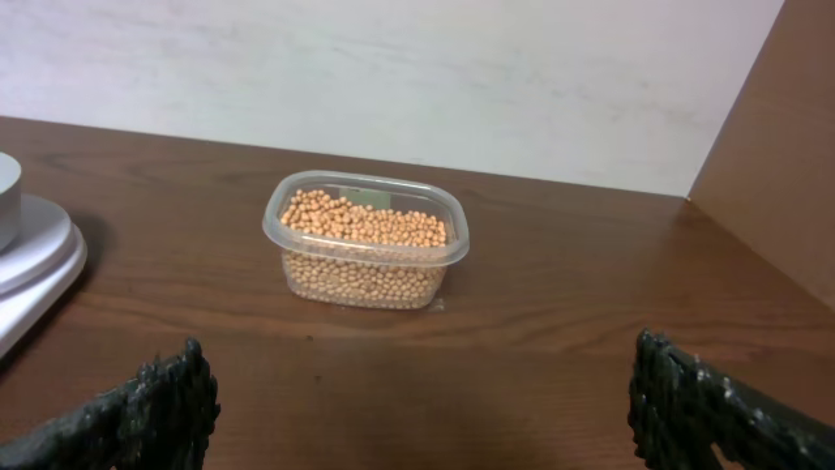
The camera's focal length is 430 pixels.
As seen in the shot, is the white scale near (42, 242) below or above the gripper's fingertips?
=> above
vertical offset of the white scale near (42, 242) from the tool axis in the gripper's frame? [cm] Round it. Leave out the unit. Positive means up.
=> -6
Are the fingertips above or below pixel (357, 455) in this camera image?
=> above
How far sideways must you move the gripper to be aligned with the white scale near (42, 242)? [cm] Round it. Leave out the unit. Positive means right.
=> -27
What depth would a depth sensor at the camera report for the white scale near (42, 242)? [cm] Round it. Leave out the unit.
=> 30
